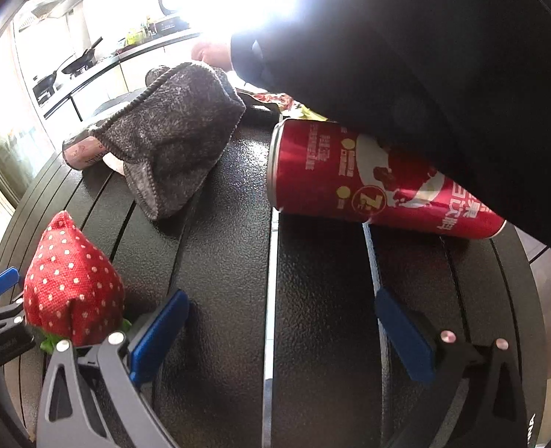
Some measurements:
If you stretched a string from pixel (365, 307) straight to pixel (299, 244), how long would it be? 54 millimeters
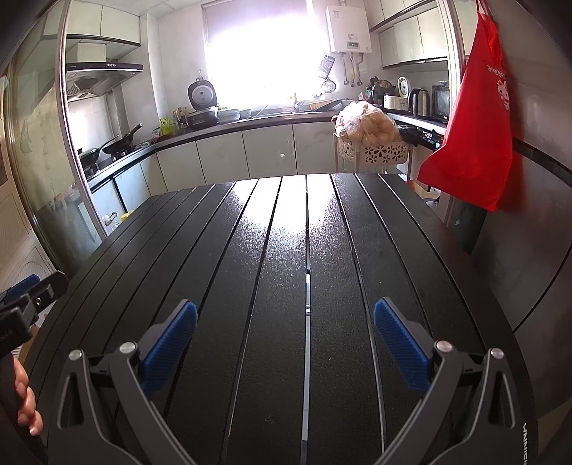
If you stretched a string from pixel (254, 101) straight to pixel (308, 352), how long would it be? 2256 millimeters
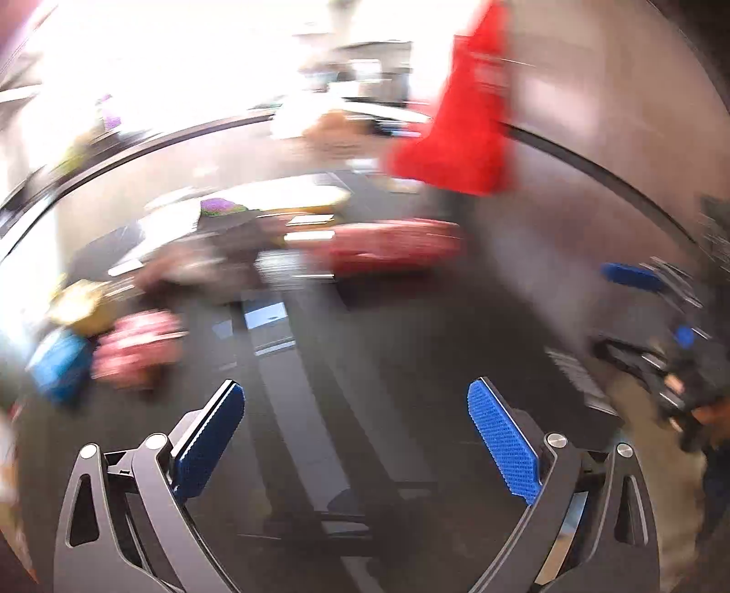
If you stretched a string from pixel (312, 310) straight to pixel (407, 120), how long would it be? 1074 millimeters
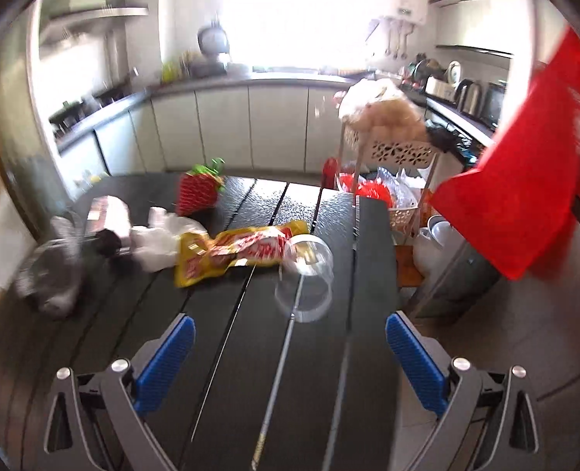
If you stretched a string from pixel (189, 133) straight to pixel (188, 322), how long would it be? 1852 millimeters
